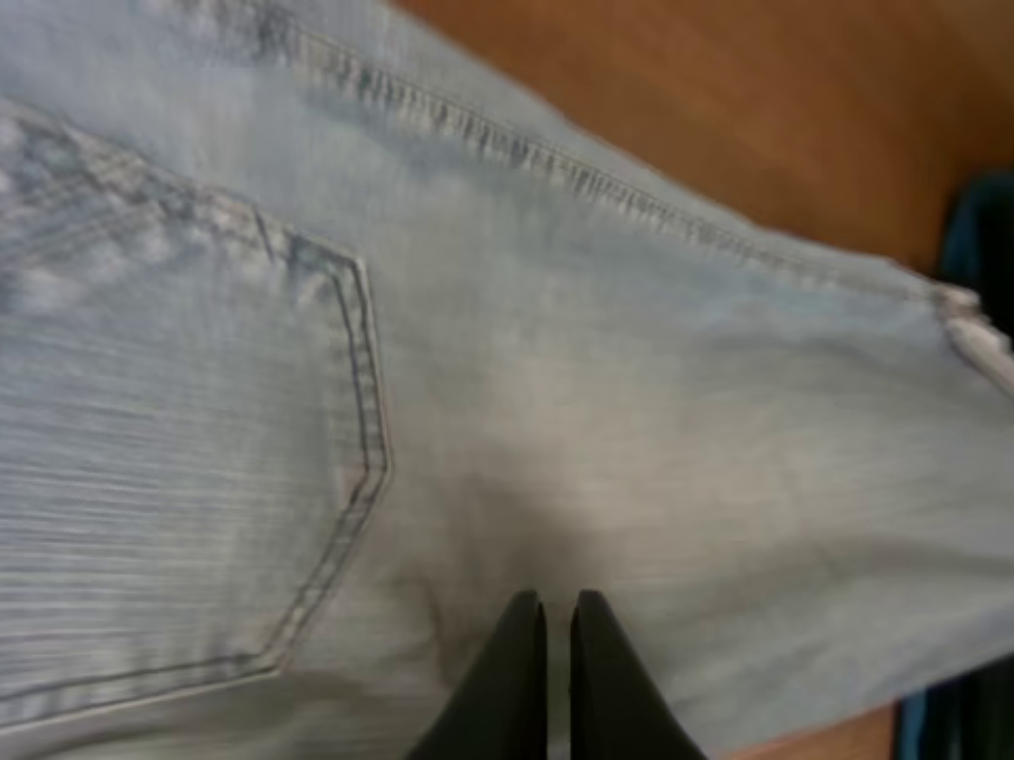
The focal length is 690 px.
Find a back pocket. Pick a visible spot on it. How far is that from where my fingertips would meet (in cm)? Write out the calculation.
Where the fingertips would meet: pixel (559, 624), depth: about 9.5 cm
Back pocket: pixel (138, 461), depth: about 16.8 cm
Ahead = object depth - fingertip depth = 16.8 - 9.5 = 7.3 cm
Right of the fingertips: about -10.5 cm
Down from the fingertips: about -1.4 cm
Distance = sqrt(ahead^2 + right^2 + down^2) = sqrt(7.3^2 + (-10.5)^2 + (-1.4)^2) = 12.9 cm
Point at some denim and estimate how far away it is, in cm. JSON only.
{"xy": [349, 368], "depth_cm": 20.4}
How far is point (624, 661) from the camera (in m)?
0.071
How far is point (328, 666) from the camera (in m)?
0.192
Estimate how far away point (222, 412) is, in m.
0.181
